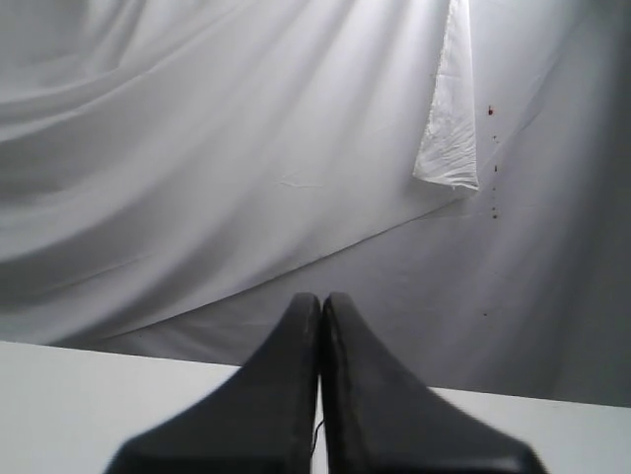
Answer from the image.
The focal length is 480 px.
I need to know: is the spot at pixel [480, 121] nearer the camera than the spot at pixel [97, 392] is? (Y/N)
N
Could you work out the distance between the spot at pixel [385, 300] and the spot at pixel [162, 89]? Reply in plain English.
Somewhere around 0.794 m.
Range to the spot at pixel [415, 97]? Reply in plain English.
Looks like 1.119 m.
